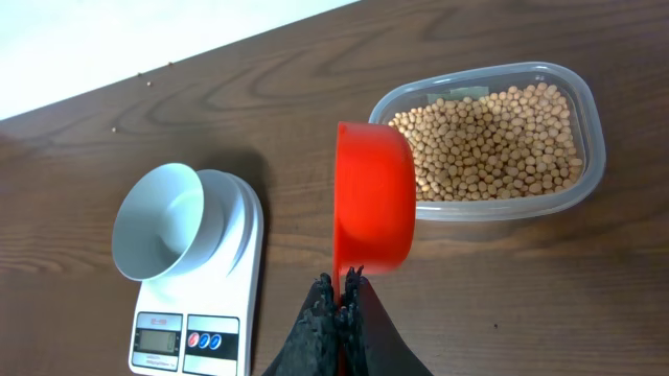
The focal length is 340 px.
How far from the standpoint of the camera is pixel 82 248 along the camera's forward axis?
1.625ft

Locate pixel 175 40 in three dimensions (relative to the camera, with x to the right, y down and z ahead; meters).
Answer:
(-0.248, -0.232, 0.534)

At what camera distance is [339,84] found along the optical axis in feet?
1.37

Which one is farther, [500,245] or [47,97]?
[47,97]

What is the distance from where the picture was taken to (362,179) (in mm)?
96

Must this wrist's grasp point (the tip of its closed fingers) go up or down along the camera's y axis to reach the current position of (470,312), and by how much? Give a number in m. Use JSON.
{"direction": "down", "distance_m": 0.067}

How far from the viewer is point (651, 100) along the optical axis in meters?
0.28

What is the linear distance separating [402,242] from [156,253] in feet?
1.14

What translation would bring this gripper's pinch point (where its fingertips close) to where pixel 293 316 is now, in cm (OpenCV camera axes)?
(-3.7, 9.2, 23.4)

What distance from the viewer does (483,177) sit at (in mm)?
255

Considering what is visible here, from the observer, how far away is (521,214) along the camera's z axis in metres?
0.22

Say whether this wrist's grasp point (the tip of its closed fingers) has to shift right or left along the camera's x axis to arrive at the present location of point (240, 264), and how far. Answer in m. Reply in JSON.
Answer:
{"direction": "left", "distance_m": 0.092}

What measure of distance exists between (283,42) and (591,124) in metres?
0.40

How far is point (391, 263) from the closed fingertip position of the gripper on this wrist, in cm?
2.2

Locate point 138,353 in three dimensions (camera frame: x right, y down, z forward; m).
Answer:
(-0.209, 0.182, 0.364)

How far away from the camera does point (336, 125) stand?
394mm

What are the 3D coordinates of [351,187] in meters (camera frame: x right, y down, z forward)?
(0.006, 0.000, 0.096)

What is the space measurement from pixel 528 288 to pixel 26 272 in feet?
2.25

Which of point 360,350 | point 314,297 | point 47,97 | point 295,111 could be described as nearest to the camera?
point 360,350

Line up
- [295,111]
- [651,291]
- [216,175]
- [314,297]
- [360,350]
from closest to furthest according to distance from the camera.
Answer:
1. [360,350]
2. [314,297]
3. [651,291]
4. [216,175]
5. [295,111]

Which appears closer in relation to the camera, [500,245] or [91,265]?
[500,245]

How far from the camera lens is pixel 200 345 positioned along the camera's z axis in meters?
0.34

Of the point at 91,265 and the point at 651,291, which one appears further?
the point at 91,265

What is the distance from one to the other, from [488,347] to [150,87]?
24.41 inches

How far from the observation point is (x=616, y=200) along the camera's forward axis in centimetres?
26.0

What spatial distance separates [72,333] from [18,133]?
0.54m

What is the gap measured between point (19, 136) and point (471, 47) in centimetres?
89.5
